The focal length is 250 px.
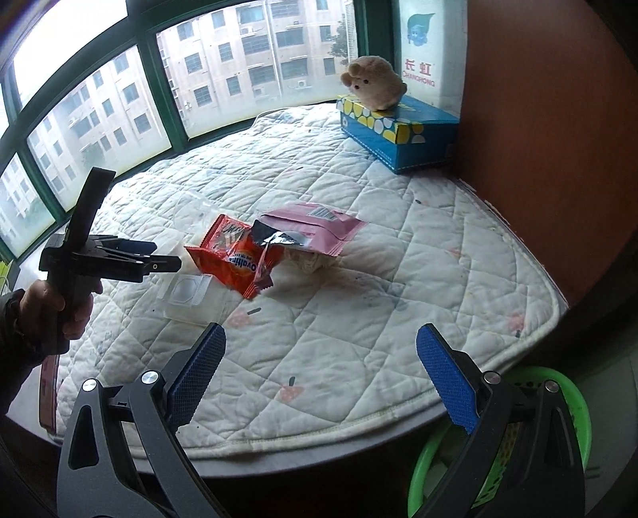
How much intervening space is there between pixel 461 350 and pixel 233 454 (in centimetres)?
22.0

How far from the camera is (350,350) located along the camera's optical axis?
20.5 cm

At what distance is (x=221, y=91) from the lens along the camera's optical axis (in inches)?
21.57

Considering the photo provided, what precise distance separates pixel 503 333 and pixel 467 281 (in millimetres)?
70

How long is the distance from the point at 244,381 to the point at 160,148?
29.17 inches

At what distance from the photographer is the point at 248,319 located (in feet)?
0.78

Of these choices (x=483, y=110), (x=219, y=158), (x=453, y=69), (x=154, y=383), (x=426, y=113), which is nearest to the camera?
(x=154, y=383)

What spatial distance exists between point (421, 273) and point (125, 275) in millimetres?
298

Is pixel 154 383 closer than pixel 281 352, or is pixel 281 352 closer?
pixel 154 383

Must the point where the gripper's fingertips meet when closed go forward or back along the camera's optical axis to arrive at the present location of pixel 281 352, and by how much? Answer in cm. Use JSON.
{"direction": "forward", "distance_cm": 8.2}

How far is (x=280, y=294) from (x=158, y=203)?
372mm

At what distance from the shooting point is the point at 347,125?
0.46 meters

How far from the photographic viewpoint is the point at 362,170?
15.18 inches

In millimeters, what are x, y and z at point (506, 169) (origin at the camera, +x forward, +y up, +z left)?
(245, 119, -249)

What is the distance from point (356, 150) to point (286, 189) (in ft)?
0.55

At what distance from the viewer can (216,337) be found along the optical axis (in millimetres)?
101

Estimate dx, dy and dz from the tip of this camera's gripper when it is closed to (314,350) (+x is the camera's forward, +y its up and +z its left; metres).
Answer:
(0.080, -0.047, 0.007)

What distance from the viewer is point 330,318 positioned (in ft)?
0.75

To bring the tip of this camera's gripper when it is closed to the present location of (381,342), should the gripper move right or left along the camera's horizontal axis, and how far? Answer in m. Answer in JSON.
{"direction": "right", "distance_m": 0.052}

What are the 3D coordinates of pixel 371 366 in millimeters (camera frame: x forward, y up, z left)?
(193, -93, -43)

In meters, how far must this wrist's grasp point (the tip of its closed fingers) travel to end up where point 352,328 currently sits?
0.10

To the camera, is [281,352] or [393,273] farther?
[393,273]

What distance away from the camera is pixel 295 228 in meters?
0.23

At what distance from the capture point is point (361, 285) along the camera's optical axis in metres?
0.25

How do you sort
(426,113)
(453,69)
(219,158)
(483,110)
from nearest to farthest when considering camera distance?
(483,110) → (426,113) → (219,158) → (453,69)

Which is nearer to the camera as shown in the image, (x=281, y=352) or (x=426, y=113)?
(x=281, y=352)

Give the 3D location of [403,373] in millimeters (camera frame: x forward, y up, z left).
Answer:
(184, -99, -70)
